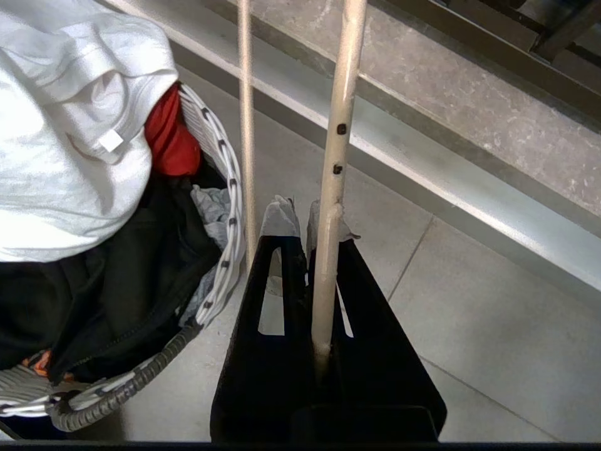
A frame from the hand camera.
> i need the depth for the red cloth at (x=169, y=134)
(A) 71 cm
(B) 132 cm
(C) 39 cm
C
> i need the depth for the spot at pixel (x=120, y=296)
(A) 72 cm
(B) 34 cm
B
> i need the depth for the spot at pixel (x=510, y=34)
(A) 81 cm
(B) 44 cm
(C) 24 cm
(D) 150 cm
B
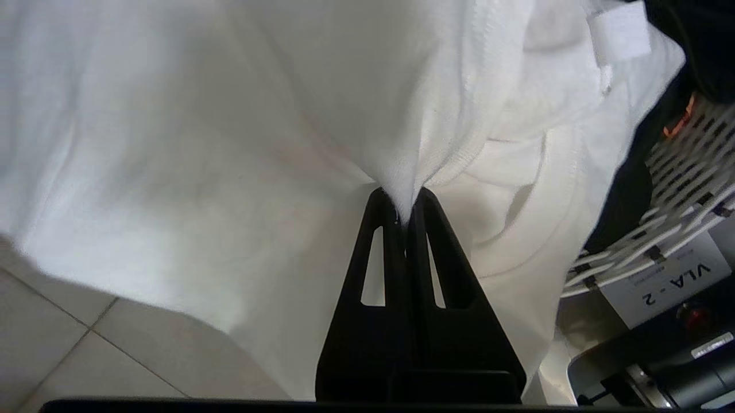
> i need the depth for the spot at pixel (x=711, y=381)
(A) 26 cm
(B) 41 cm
B
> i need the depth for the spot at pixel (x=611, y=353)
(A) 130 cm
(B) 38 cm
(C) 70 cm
B
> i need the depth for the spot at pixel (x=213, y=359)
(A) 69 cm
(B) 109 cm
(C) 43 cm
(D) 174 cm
A
